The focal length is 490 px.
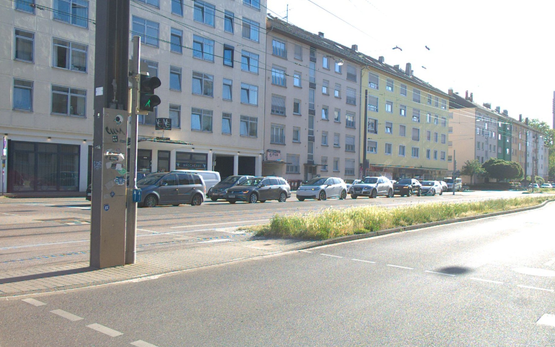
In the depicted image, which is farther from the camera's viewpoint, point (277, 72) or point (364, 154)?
point (364, 154)

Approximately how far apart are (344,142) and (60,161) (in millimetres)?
35340

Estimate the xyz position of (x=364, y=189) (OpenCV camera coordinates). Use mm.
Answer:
(6538, 1181, 36918)

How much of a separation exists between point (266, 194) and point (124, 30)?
20404 mm

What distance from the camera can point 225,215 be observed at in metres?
17.5

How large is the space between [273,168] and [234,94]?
9930mm

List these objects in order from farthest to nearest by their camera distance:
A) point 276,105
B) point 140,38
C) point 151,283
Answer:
point 276,105
point 140,38
point 151,283

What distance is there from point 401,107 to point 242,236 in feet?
209

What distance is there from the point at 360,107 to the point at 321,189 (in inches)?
1276

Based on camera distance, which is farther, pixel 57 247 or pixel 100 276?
pixel 57 247

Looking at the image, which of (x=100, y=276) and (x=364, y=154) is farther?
(x=364, y=154)

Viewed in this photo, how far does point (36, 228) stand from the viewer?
12.1 metres

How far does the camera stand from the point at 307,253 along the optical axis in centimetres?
918

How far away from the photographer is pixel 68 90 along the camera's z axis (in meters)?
33.3

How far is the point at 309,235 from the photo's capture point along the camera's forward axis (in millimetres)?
10957

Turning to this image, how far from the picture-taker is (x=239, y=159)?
159 ft

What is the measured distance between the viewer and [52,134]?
30926 mm

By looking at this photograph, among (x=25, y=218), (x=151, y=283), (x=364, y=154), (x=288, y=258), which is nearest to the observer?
(x=151, y=283)

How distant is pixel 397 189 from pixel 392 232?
30.8m

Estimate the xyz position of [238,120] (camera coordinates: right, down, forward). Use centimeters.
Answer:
(-348, -450, 4371)

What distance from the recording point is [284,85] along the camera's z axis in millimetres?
49811

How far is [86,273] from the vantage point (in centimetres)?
694

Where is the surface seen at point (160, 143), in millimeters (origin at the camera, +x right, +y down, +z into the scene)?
(-8558, -2062, 35875)
